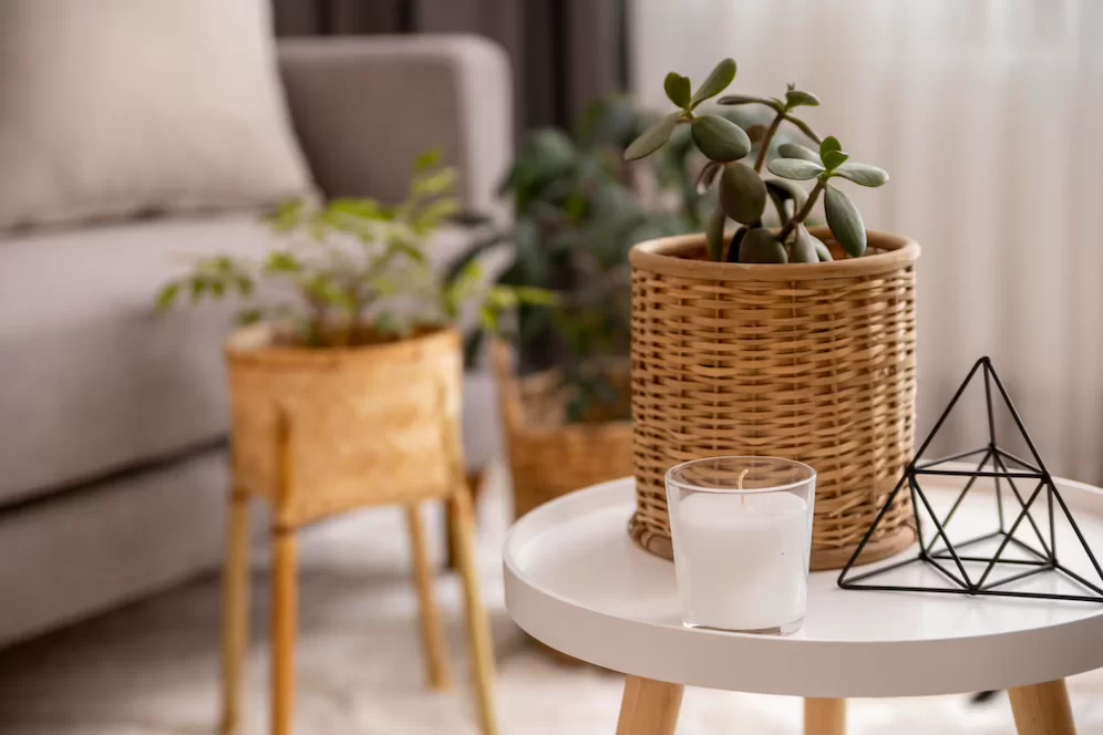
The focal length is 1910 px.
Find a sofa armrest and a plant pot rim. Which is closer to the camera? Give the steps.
Sofa armrest: pixel (401, 111), depth ≈ 252.3 cm
Plant pot rim: pixel (739, 271), depth ≈ 109.4 cm
Depths: 109.4 < 252.3
Closer: plant pot rim
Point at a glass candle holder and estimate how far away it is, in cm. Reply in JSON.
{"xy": [742, 541], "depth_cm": 102.1}
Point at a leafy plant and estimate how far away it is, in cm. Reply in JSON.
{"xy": [357, 270], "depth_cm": 202.9}
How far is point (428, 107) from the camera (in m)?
2.492
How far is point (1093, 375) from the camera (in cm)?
268.7
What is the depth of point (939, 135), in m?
2.758
